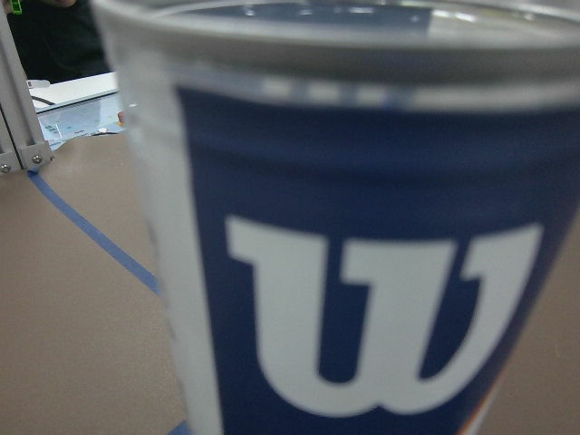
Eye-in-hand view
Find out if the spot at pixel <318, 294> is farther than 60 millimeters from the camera yep
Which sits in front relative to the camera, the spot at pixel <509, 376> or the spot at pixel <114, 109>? spot at pixel <509, 376>
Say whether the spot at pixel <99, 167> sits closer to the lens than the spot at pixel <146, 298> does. nope
